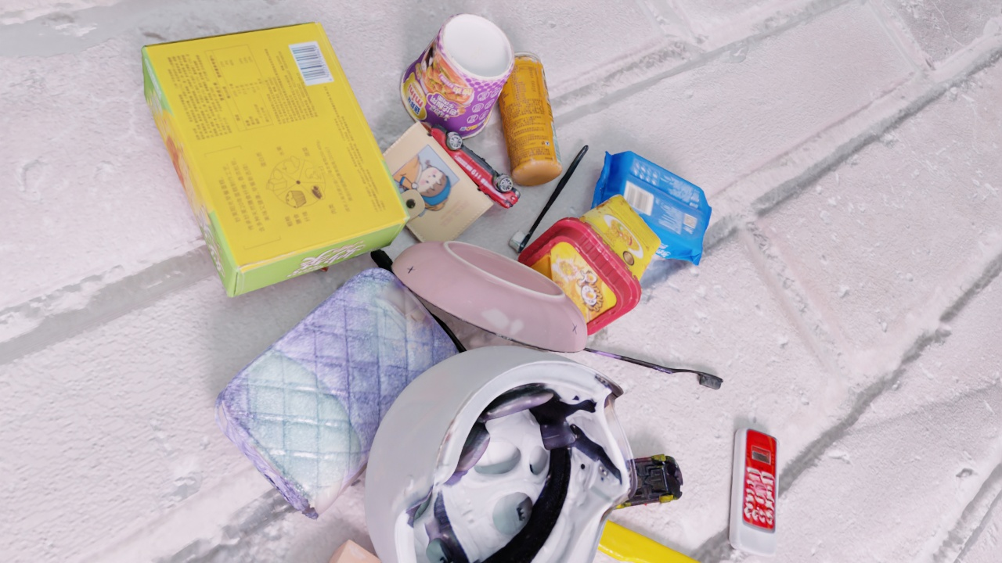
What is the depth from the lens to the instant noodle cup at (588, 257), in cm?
76.2
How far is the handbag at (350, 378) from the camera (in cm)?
62.4
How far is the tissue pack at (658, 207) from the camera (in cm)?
85.2
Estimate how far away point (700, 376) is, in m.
0.793
